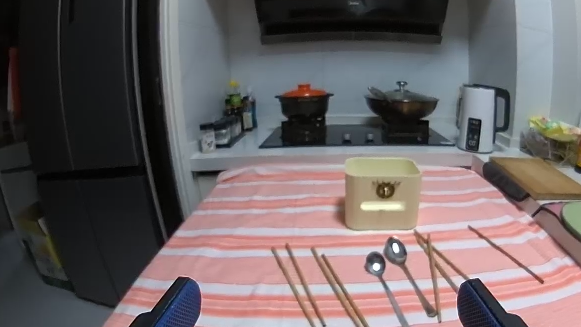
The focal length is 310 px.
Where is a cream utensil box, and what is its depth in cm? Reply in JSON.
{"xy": [383, 188], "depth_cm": 62.7}
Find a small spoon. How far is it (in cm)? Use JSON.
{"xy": [375, 262], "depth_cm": 52.8}
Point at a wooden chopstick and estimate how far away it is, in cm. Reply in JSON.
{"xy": [300, 275], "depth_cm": 52.2}
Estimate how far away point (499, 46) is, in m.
1.082
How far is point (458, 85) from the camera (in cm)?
148.0
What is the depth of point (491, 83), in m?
1.211
